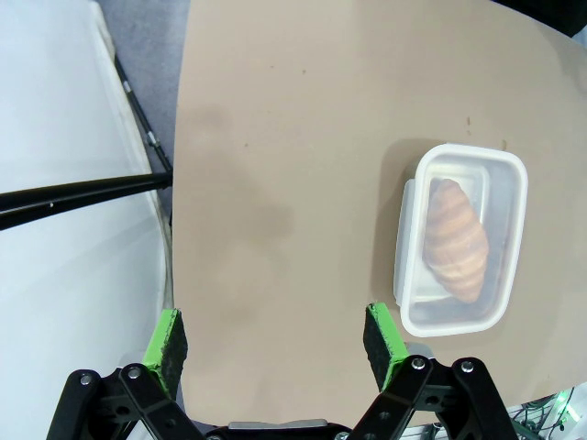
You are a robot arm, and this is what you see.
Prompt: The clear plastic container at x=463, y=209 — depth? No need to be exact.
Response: 0.33 metres

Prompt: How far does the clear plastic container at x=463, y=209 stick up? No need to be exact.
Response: 0.04 metres

